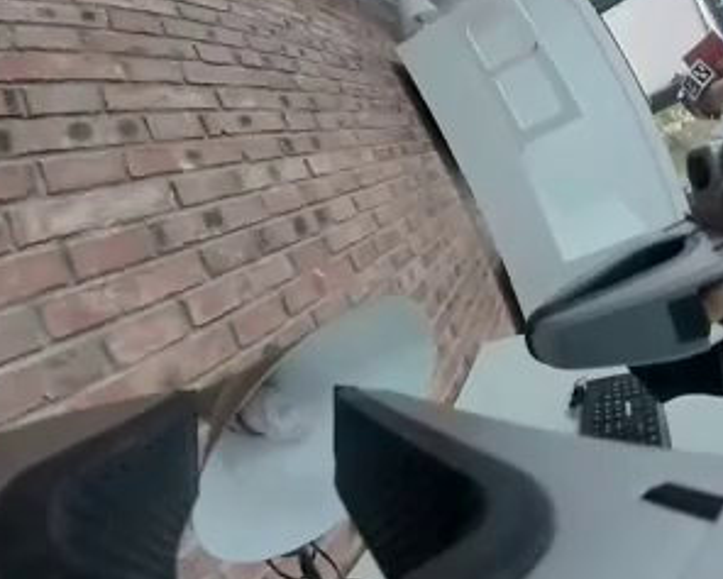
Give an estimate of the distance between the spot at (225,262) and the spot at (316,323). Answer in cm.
Straight-line distance, the spot at (225,262) to the spot at (316,323): 21.4 cm.
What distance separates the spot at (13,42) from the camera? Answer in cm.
The range from the camera to the spot at (13,42) is 28.4 cm.
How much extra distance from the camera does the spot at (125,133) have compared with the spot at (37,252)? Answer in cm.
The depth of the spot at (125,133) minus the depth of the spot at (37,252) comes out to 11.5 cm.
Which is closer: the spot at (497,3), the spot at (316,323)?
Of the spot at (316,323) and the spot at (497,3), the one nearer the lens is the spot at (316,323).
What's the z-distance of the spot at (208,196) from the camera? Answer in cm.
The distance from the camera to the spot at (208,196) comes out to 53.7 cm.
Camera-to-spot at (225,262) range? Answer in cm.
The camera depth at the spot at (225,262) is 54.0 cm.
